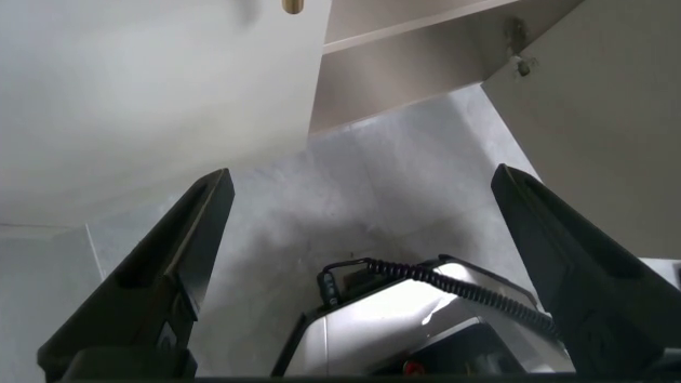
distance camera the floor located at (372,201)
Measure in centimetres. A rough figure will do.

Depth: 77 centimetres.

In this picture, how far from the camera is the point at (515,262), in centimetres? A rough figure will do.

About 79 centimetres.

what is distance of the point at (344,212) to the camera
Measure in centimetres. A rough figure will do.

75 centimetres or so.

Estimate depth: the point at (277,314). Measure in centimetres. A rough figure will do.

About 71 centimetres from the camera.

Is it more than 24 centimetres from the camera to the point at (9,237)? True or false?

true

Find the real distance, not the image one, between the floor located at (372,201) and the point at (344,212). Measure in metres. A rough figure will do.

I'd say 0.07 metres.

